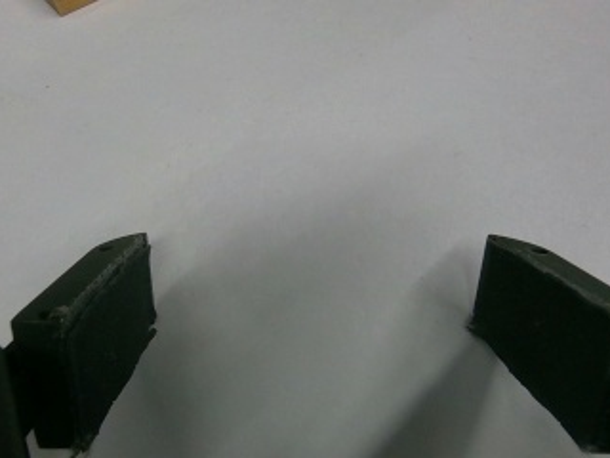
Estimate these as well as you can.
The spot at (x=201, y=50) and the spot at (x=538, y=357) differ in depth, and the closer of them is the spot at (x=538, y=357).
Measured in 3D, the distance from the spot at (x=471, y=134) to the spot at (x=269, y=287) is 8.3 cm.
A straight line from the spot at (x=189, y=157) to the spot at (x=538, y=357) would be 10.4 cm long.
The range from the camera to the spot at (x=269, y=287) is 11.0 cm.
